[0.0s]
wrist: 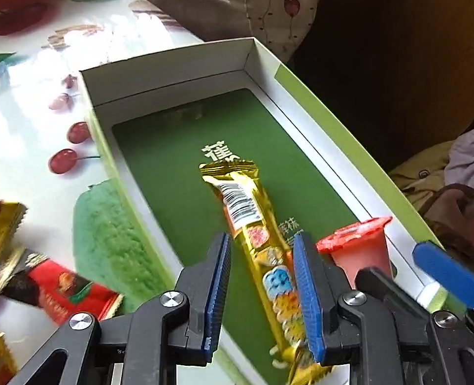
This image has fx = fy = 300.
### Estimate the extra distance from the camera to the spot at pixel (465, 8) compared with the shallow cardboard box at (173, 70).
0.271 m

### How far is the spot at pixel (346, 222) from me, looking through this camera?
0.199 m

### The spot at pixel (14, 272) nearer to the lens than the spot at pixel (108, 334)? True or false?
false

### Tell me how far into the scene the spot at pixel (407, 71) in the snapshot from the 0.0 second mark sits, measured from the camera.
0.699 m

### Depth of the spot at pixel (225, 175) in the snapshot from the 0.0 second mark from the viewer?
0.177 m

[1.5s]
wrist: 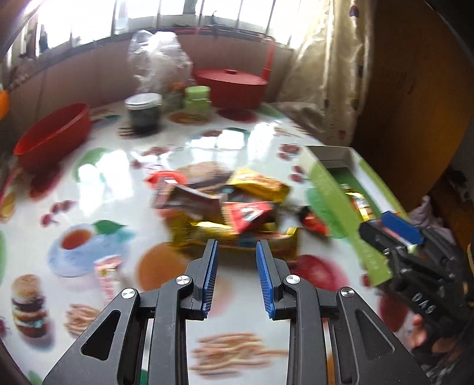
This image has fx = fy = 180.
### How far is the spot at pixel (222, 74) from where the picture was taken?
0.413 m

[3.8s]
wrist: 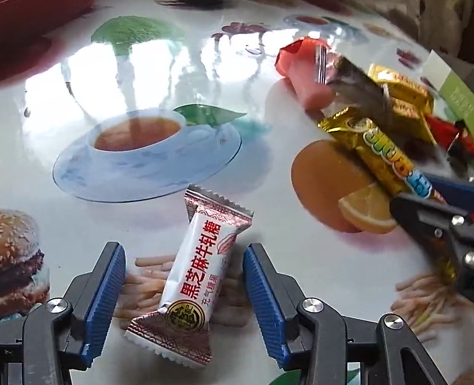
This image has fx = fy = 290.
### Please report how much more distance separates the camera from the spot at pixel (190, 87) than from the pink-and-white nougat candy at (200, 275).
0.087 m

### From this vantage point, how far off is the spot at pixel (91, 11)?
0.257 m

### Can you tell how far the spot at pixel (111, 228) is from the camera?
0.126 m

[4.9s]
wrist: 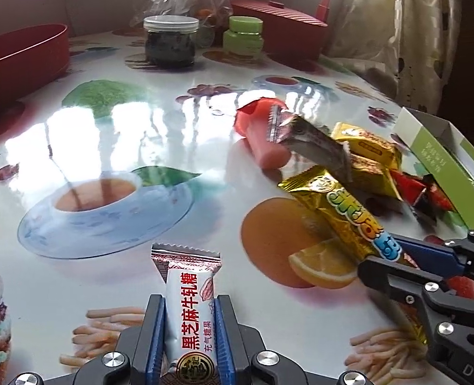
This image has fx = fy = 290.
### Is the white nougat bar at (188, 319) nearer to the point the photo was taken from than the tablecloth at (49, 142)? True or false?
true

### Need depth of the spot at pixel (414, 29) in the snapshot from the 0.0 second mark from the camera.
0.612 m

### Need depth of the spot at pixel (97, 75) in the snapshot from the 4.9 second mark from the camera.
0.293 m

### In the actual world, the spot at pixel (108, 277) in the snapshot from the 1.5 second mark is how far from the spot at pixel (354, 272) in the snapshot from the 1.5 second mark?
0.279 m

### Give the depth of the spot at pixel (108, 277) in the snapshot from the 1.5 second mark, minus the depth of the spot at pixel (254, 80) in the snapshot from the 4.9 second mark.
-0.211 m

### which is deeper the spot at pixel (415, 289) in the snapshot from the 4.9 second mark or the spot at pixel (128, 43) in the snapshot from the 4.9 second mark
the spot at pixel (128, 43) in the snapshot from the 4.9 second mark

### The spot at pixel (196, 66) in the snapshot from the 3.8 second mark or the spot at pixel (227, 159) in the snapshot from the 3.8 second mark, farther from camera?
the spot at pixel (196, 66) in the snapshot from the 3.8 second mark

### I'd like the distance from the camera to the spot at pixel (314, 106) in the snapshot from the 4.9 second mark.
0.325 m

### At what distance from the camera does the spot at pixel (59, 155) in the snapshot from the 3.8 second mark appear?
0.142 m

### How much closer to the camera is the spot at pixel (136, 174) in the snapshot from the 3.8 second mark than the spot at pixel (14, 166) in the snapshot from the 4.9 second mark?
0.023 m

